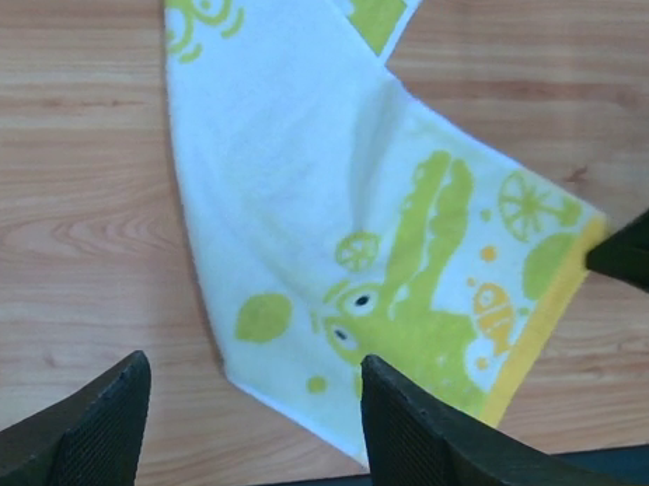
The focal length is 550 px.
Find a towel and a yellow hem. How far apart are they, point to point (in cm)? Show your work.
Towel: pixel (356, 230), depth ≈ 36.1 cm
Yellow hem: pixel (555, 300), depth ≈ 39.3 cm
Difference across the image ≈ 15.7 cm
Depth difference = 39.3 − 36.1 = 3.2 cm
Straight-line distance = √(difference across the image² + depth difference²) = √(15.7² + 3.2²) = 16.0 cm
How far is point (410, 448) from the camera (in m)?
0.100
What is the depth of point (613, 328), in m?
0.402
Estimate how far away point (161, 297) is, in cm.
34.9
